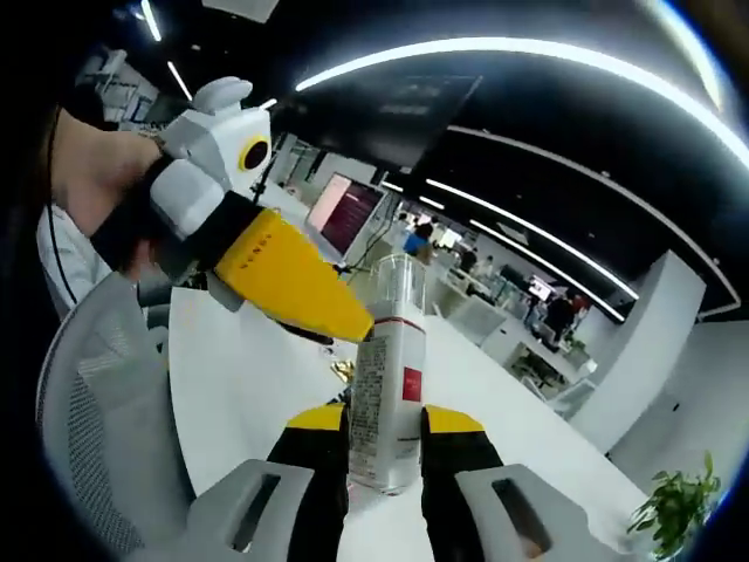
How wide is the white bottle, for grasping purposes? 3.3 cm
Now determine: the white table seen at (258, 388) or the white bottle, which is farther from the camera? the white table
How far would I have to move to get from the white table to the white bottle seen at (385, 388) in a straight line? 33.6 cm
